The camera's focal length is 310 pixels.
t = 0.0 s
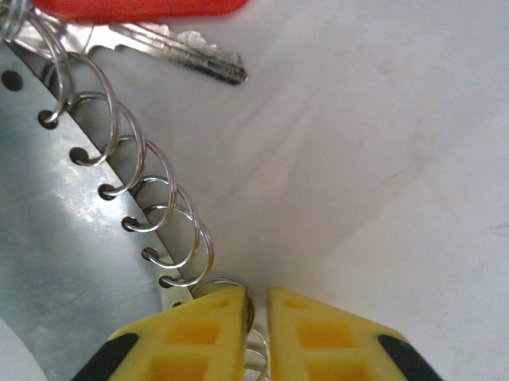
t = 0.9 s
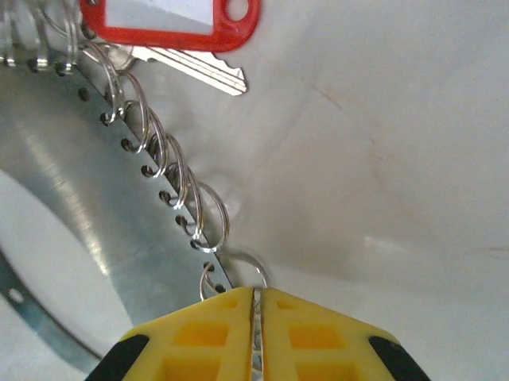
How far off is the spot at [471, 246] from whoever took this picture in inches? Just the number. 3.5
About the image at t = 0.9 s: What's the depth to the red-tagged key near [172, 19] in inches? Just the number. 3.2
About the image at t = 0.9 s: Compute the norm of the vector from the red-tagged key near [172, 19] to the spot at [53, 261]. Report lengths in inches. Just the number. 4.4
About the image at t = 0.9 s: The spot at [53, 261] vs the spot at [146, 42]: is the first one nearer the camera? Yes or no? no
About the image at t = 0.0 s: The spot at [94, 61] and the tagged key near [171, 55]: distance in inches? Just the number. 0.7
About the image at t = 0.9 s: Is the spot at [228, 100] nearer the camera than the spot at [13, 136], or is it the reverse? spot at [228, 100]
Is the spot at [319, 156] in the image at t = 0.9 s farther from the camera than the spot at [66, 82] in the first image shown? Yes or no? yes
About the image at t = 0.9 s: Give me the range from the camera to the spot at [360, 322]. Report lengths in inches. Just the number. 2.7
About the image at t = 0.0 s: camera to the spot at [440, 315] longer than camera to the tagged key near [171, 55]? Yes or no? yes
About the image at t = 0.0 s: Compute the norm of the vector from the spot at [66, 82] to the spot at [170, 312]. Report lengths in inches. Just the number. 2.2
